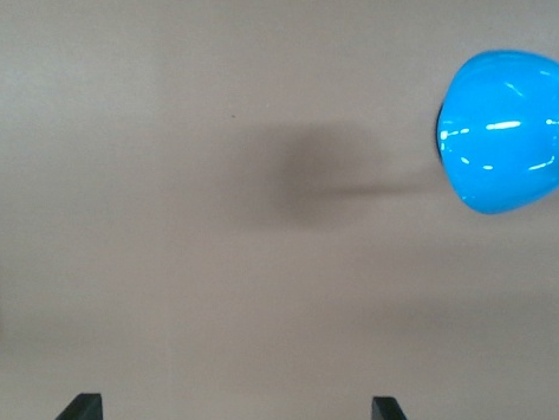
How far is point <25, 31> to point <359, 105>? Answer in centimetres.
39.0
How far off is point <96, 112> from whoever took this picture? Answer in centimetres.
53.6
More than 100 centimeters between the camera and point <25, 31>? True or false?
False
